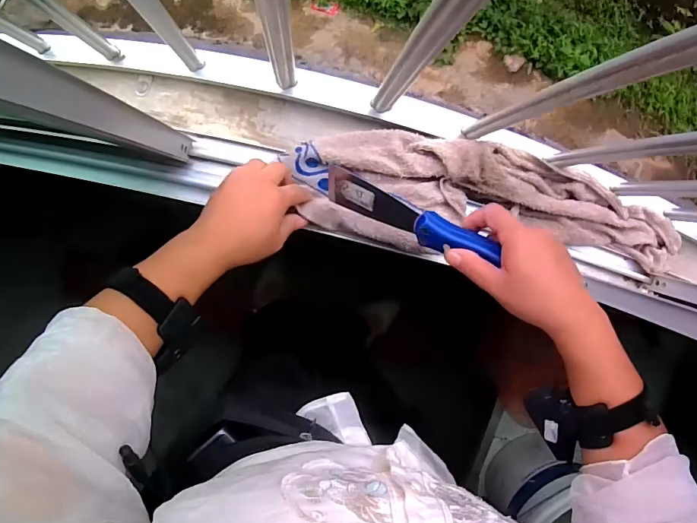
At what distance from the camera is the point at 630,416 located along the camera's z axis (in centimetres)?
28.8

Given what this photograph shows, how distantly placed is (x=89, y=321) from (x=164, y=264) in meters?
0.08

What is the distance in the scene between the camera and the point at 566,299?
1.027 ft

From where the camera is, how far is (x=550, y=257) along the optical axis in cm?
33.2

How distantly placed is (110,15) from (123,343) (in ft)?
6.99

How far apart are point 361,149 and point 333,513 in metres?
0.37

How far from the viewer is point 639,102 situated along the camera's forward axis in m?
1.99

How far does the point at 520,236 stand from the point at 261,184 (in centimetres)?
22.9

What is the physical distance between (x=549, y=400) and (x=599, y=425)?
54mm

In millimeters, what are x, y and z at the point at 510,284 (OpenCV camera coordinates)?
(122, 17, 337)

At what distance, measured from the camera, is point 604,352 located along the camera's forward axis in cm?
29.3

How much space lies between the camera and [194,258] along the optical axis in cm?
35.2

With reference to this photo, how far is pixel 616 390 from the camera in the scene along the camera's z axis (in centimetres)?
29.0

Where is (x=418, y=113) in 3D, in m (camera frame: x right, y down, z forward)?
(0.082, -0.175, 0.528)

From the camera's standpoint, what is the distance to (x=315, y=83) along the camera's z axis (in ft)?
1.68

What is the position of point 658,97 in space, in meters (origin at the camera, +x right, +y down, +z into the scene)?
(1.603, -0.879, 1.925)

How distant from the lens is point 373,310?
1.28 metres
